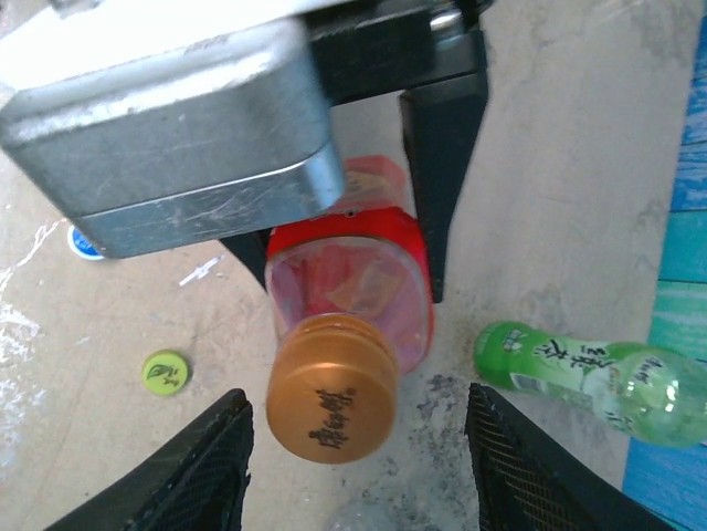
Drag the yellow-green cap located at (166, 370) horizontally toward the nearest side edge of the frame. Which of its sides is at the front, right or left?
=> left
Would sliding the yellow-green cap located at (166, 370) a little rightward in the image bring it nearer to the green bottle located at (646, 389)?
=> yes
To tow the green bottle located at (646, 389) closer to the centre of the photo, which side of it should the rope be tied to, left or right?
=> left
